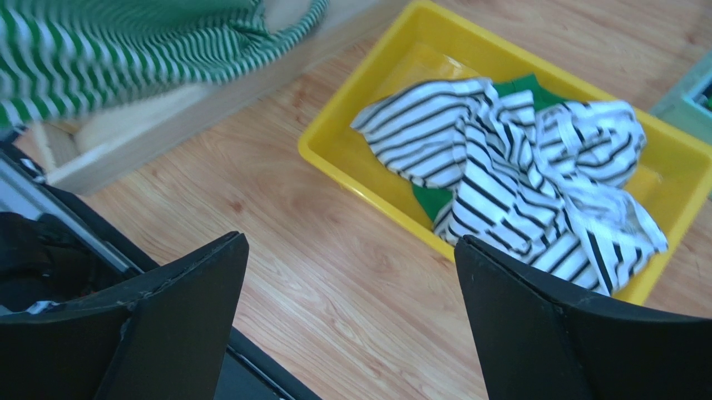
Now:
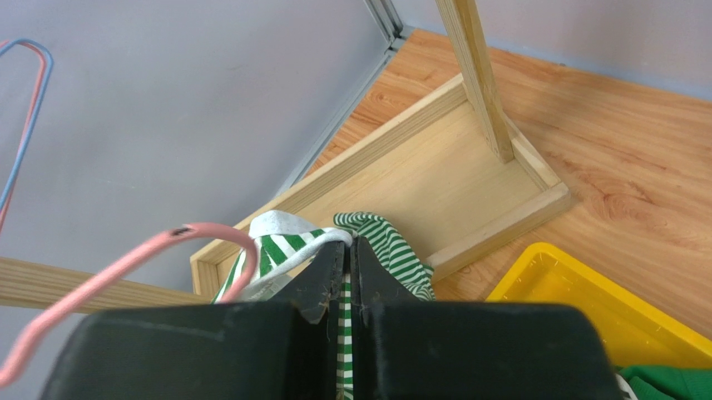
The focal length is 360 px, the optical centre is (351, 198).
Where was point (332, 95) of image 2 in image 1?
out of view
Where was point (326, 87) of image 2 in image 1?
out of view
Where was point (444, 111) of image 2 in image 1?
out of view
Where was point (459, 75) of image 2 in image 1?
out of view
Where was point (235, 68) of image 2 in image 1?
out of view
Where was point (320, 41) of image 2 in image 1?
out of view
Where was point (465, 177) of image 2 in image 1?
out of view
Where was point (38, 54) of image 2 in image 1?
out of view
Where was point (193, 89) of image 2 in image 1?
out of view
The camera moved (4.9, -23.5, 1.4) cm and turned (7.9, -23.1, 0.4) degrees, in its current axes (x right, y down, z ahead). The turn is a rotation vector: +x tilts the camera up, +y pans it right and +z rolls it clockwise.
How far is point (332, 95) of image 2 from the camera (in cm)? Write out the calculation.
In image 1: out of view, so can't triangulate
Estimated depth ≈ 72.4 cm
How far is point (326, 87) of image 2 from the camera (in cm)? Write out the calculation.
In image 1: out of view, so can't triangulate
Estimated depth ≈ 70.7 cm
